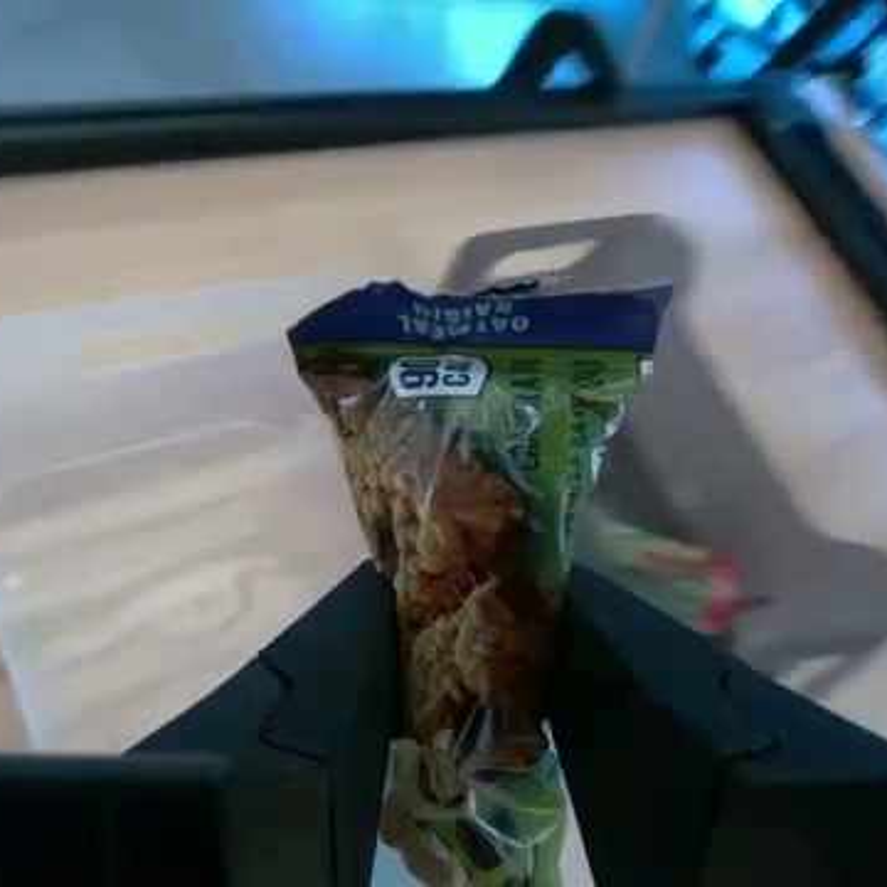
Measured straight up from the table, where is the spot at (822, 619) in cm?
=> Relative to the table, the height of the spot at (822, 619) is 5.2 cm.
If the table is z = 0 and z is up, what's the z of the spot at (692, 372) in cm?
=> Relative to the table, the height of the spot at (692, 372) is 4.7 cm.
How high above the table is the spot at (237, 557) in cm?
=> Relative to the table, the height of the spot at (237, 557) is 0.0 cm.
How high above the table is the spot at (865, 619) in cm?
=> The spot at (865, 619) is 6.9 cm above the table.
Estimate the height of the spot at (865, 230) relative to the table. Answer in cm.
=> The spot at (865, 230) is 1.5 cm above the table.
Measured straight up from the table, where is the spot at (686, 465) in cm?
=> Measured up from the table, the spot at (686, 465) is at 2.3 cm.
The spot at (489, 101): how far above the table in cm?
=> The spot at (489, 101) is 1.5 cm above the table.
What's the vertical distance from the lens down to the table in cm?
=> The camera is 27.1 cm above the table.
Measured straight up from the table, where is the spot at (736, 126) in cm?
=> The spot at (736, 126) is 0.0 cm above the table.
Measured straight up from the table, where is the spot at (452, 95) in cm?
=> Relative to the table, the height of the spot at (452, 95) is 1.5 cm.
